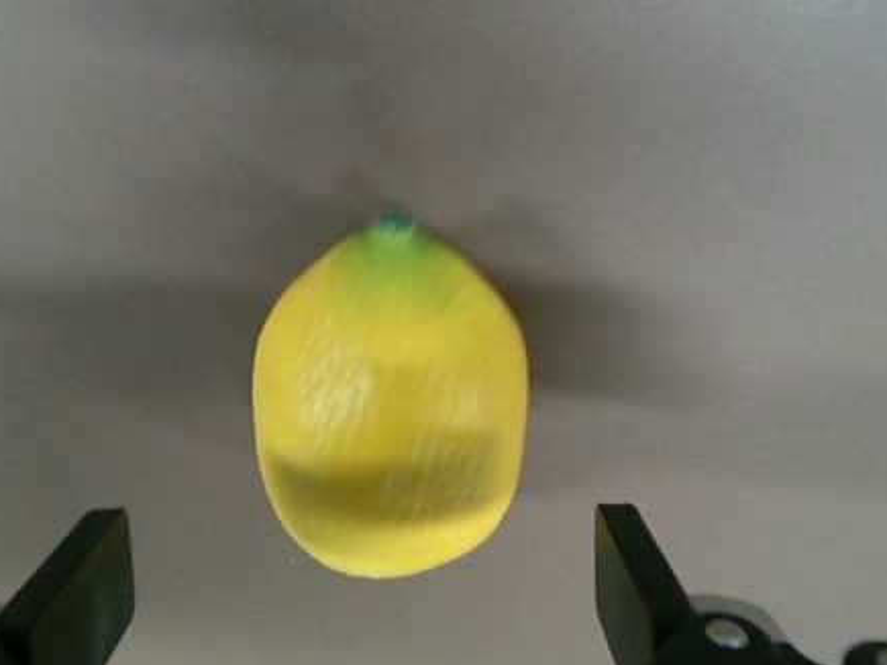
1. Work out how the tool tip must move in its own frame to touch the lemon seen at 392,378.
right by 0.006m, up by 0.033m, back by 0.010m
